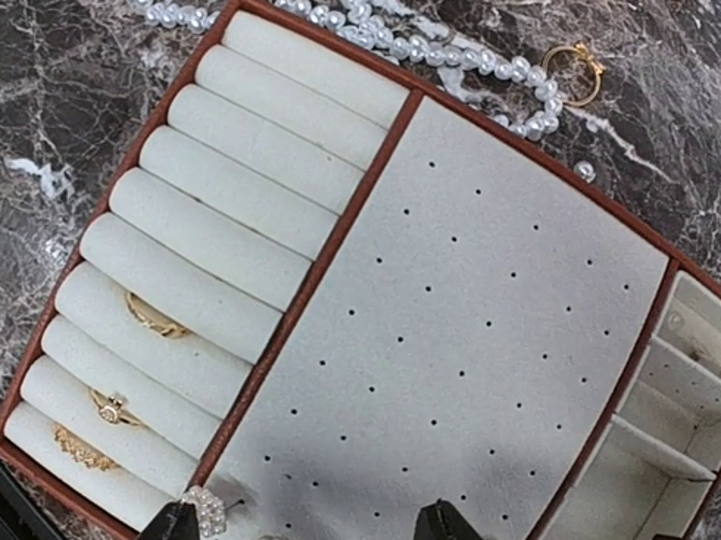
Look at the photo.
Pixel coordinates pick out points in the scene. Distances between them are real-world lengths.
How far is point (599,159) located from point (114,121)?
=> roughly 16.2cm
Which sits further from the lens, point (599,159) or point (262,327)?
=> point (599,159)
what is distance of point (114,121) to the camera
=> roughly 14.6cm
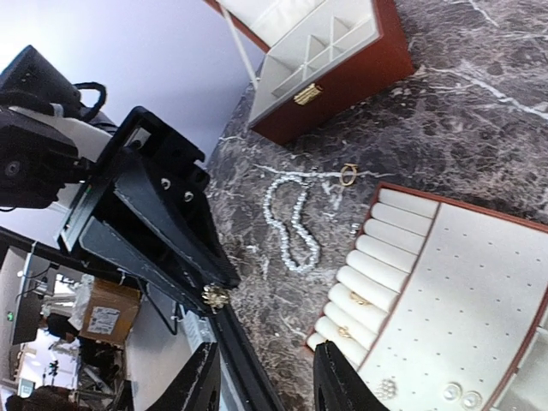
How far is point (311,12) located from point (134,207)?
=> roughly 41.9cm
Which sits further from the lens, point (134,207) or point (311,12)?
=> point (311,12)
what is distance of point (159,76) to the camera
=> roughly 65.4cm
